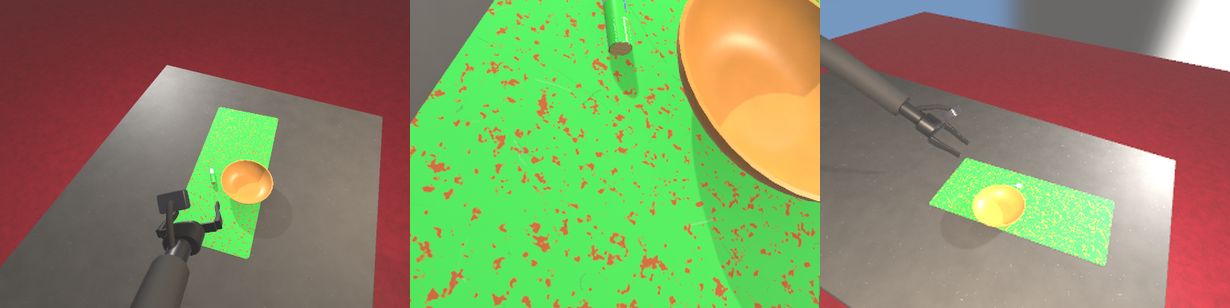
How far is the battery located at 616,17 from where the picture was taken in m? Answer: approximately 0.265 m
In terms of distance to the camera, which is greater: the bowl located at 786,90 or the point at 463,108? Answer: the bowl located at 786,90
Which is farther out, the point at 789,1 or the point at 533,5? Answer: the point at 789,1
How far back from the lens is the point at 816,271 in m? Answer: approximately 0.265 m
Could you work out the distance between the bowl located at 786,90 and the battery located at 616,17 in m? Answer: approximately 0.130 m
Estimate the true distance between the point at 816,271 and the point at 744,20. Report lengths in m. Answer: approximately 0.163 m
